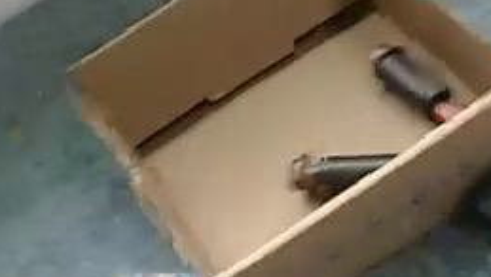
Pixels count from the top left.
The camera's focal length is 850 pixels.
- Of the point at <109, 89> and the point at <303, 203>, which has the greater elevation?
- The point at <109, 89>
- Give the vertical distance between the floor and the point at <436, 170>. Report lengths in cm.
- 3.3 centimeters
